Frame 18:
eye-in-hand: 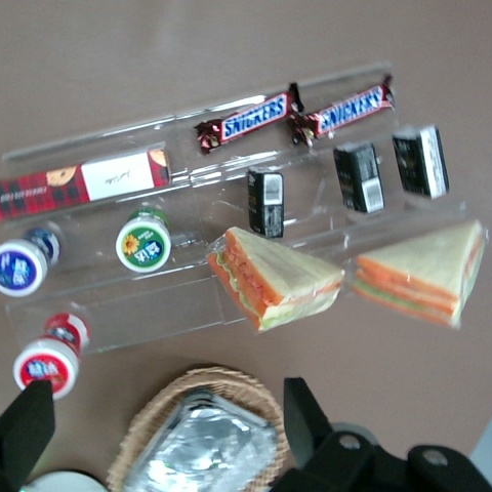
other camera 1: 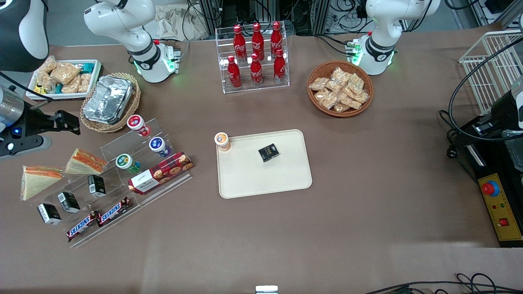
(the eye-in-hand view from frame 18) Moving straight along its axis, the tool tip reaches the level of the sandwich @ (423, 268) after 21.6cm.
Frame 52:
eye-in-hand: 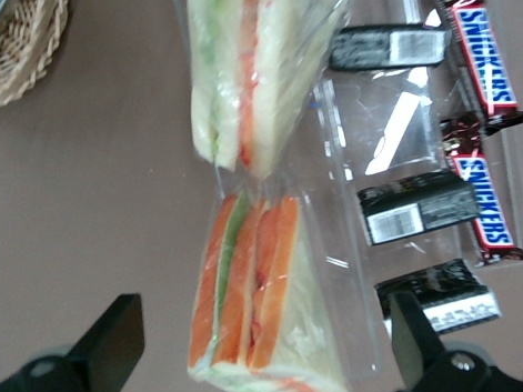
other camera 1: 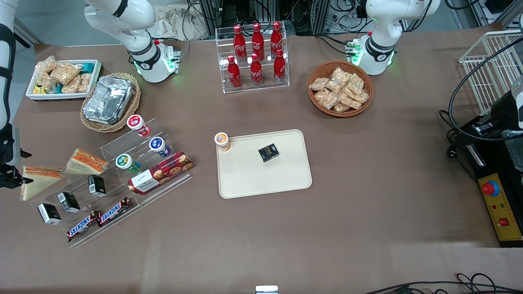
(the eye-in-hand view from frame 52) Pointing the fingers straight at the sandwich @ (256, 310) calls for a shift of 0.9cm to the left and 2.2cm down.
